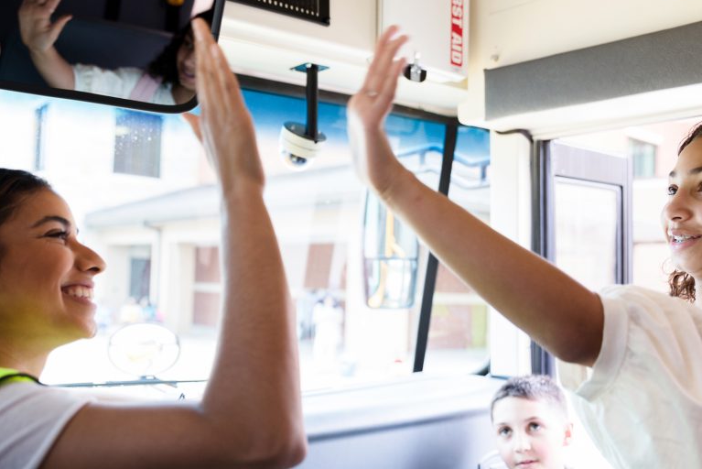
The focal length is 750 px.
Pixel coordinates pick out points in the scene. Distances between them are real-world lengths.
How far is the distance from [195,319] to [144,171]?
61cm

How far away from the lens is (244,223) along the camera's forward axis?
0.84 meters

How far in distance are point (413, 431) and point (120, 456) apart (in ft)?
5.91

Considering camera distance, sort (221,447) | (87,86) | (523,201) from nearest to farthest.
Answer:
(221,447), (87,86), (523,201)

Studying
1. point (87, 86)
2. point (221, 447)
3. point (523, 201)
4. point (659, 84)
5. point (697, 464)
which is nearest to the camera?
point (221, 447)

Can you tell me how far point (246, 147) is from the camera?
0.87m

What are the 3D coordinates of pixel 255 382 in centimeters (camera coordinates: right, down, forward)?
(-10, 16, 78)

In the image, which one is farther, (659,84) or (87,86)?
(659,84)

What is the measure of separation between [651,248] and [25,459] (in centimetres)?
323

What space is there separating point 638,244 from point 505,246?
2512 millimetres

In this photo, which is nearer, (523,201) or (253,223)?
(253,223)

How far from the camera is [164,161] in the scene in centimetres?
265

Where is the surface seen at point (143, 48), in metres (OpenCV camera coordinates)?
(-0.32, -0.29, 1.17)

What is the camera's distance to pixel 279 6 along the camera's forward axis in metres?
2.25

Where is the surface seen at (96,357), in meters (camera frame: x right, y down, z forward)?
(-0.86, 0.41, 2.51)

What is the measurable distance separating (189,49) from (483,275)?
61 centimetres

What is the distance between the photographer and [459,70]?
271cm

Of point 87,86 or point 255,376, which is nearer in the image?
point 255,376

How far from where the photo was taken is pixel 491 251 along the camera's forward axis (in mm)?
991

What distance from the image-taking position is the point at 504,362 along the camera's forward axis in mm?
3017

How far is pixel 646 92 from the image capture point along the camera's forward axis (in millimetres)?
2277

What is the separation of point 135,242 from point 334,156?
2.79ft

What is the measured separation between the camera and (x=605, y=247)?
312cm
